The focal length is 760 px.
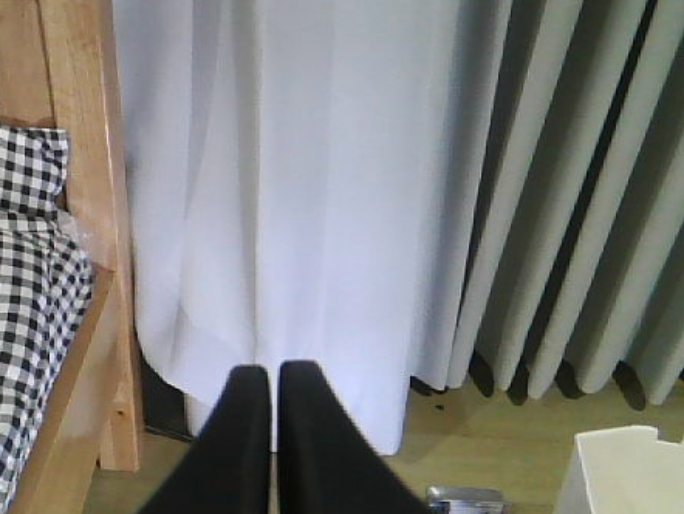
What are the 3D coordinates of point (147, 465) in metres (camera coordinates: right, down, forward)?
(-0.308, 0.331, 1.213)

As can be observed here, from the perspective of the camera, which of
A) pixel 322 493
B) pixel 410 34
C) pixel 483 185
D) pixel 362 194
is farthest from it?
pixel 483 185

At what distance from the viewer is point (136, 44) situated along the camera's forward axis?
0.909 m

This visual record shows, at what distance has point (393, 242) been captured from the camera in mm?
1036

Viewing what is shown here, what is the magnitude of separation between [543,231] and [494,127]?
19.3 cm

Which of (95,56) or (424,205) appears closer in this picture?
(95,56)

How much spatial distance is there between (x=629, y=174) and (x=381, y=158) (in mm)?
379

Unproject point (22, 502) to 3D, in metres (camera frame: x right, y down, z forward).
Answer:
(-0.280, 0.216, 0.664)

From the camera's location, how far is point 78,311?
83.7cm

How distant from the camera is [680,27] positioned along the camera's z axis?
100.5 cm

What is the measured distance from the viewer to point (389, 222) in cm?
102.2

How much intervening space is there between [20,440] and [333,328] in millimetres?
531

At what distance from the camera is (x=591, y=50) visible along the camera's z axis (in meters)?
1.051

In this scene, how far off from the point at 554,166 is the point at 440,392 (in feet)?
1.587

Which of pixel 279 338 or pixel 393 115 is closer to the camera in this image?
pixel 393 115

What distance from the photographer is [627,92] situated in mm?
1062

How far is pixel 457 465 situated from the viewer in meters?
1.292

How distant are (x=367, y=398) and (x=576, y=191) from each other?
431mm

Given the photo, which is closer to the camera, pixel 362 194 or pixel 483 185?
pixel 362 194

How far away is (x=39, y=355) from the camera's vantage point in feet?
2.275

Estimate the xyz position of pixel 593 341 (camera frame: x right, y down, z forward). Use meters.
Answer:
(0.421, 0.141, 1.352)

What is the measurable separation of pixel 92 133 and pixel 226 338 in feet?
1.159

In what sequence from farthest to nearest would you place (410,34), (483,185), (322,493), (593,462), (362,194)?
(483,185)
(362,194)
(410,34)
(593,462)
(322,493)
